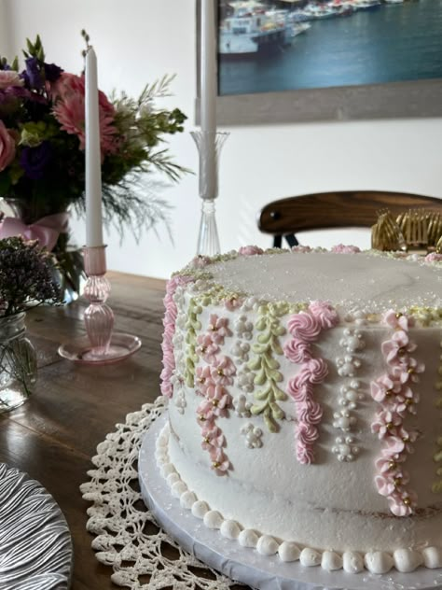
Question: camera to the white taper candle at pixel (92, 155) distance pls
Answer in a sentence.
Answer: From the lens, the white taper candle at pixel (92, 155) is about 87.6 centimeters away.

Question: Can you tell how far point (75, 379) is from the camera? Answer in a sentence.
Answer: Relative to the camera, point (75, 379) sits at a depth of 85.4 centimeters.

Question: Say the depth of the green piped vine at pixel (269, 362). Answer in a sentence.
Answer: The picture puts the green piped vine at pixel (269, 362) at a depth of 61.7 centimeters.

